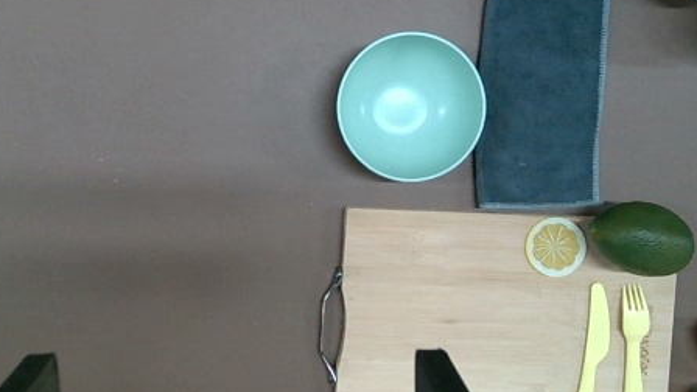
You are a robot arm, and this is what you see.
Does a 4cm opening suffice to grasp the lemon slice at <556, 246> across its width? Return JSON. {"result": false}
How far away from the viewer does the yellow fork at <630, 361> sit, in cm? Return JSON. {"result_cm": 58.6}
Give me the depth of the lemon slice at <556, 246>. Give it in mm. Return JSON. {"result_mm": 580}
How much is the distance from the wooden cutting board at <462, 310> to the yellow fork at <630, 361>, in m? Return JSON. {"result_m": 0.175}
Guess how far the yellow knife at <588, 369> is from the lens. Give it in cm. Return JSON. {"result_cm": 58.6}
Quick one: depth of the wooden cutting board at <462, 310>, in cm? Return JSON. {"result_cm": 58.4}
